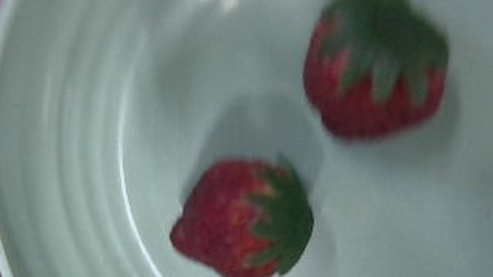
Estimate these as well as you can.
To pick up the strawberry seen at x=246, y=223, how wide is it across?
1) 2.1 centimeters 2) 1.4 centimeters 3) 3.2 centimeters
3) 3.2 centimeters
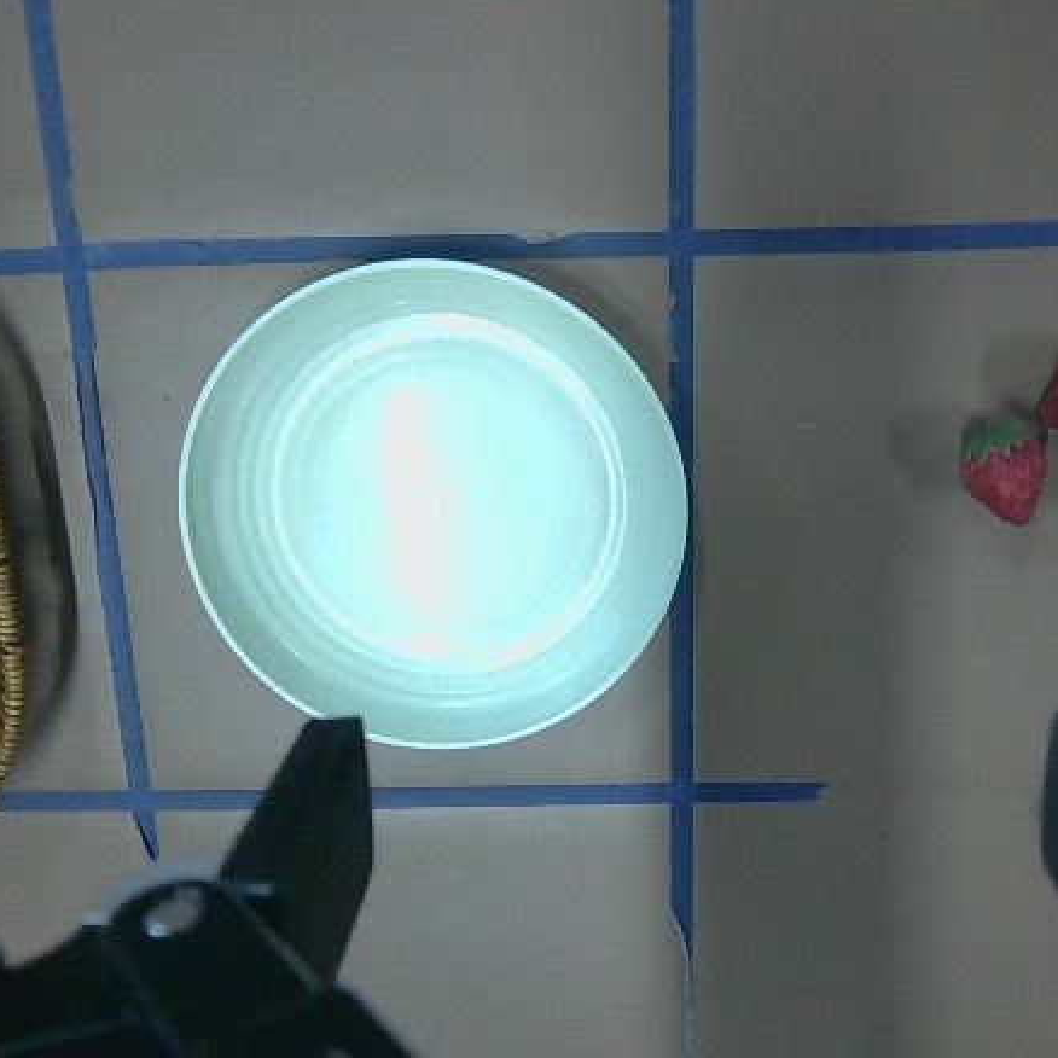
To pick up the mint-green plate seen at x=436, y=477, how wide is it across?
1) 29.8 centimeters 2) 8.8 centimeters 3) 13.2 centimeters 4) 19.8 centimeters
4) 19.8 centimeters
